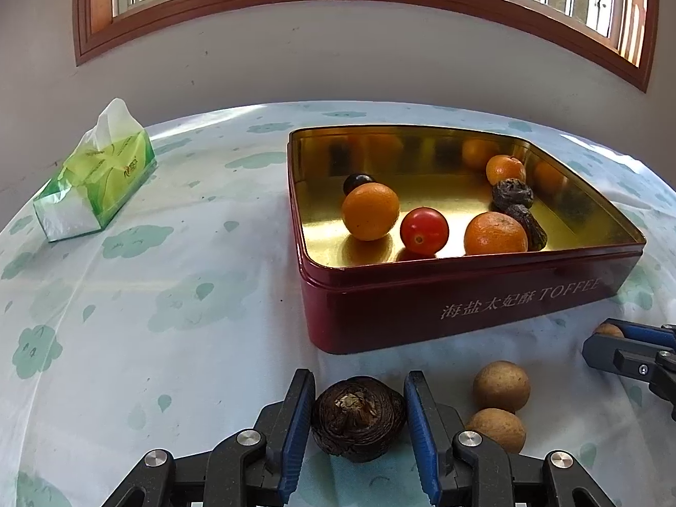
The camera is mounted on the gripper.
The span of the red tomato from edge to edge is 3.0 cm.
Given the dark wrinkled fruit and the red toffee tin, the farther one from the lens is the red toffee tin.
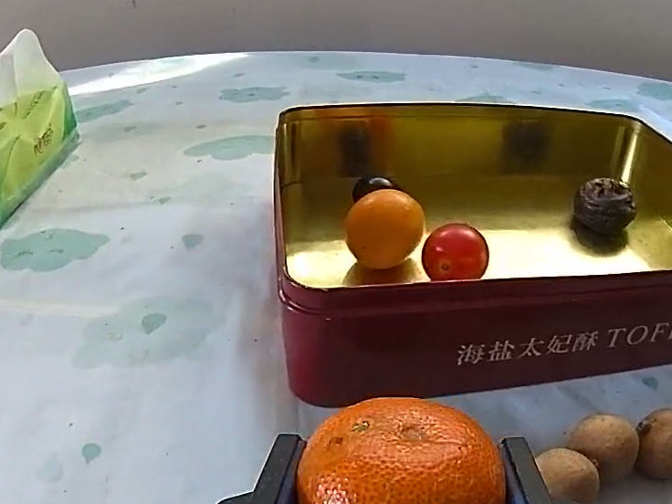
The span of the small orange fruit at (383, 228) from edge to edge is 3.5 cm.
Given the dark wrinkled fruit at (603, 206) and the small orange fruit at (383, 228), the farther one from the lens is the dark wrinkled fruit.
